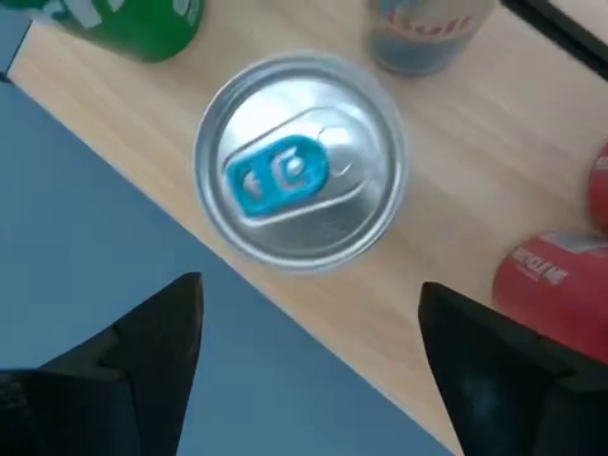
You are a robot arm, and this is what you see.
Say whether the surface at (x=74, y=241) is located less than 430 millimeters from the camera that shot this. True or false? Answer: true
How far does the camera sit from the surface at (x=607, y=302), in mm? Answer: That's 137 millimeters.
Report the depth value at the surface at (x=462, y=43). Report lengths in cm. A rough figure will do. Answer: Somewhere near 16 centimeters.
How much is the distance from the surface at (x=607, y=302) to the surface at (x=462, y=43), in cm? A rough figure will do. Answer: About 11 centimeters, straight-line.
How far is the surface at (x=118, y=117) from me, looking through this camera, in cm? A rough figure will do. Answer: Its depth is about 24 centimeters.
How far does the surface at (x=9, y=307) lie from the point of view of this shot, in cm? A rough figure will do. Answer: Roughly 34 centimeters from the viewpoint.
